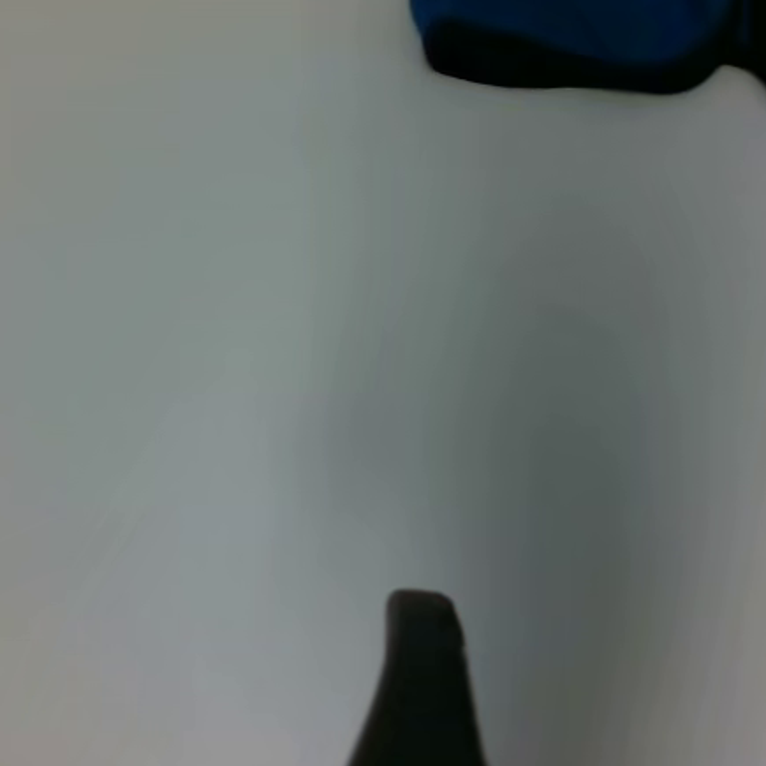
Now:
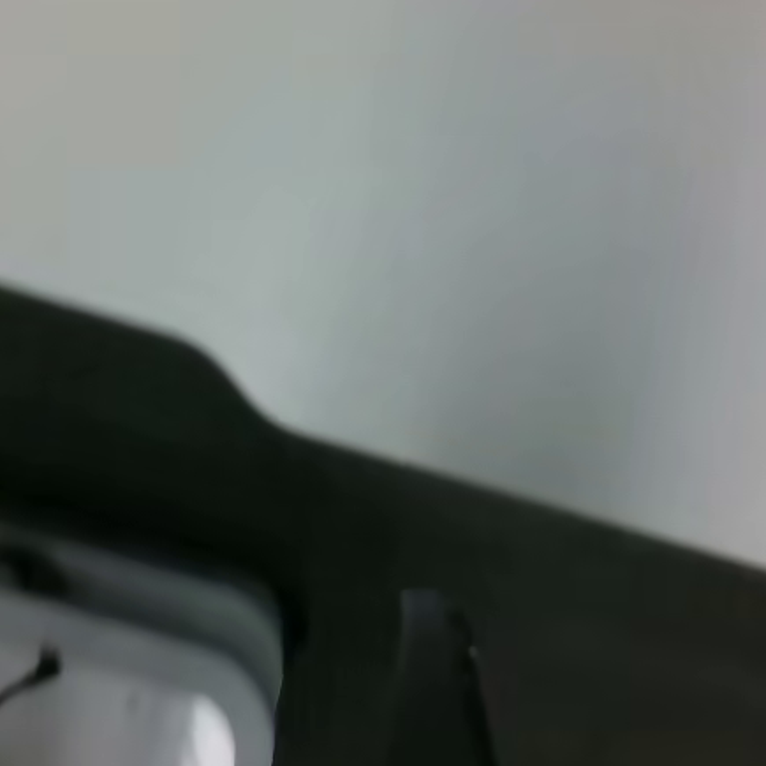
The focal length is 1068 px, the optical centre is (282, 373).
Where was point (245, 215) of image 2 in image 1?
[117, 613]
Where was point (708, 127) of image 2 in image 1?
[673, 454]
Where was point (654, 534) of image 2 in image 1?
out of view
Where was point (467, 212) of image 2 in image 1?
[390, 582]
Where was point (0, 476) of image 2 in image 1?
out of view
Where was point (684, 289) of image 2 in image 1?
[669, 654]
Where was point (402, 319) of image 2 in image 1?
[325, 723]
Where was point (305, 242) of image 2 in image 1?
[195, 638]
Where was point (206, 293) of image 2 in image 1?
[78, 714]
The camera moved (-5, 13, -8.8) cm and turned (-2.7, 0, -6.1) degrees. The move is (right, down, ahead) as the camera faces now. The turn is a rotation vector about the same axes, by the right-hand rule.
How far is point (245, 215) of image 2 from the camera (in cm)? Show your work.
Match in image 1: (117, 613)
Lens distortion: small
With the camera's turn undone = (117, 613) rotated by (2.7, 0, 6.1) degrees = (97, 542)
Parallax in y = 542 - 215 = 327 px
Pixels from centre = 542 - 373 = 169 px
Depth = (focal length * move down - pixels from centre * move ahead) / parallax = (1068 * 13 - 169 * (-8.8)) / 327 = (13884 - (-1487.2)) / 327 = 15371.2 / 327 = 47.0 cm
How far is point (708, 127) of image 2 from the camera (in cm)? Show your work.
Match in image 1: (673, 454)
Lens distortion: small
With the camera's turn undone = (673, 454) rotated by (2.7, 0, 6.1) degrees = (664, 445)
Parallax in y = 445 - 127 = 318 px
Pixels from centre = 445 - 373 = 72 px
Depth = (focal length * move down - pixels from centre * move ahead) / parallax = (1068 * 13 - 72 * (-8.8)) / 318 = (13884 - (-633.6)) / 318 = 14517.6 / 318 = 45.7 cm
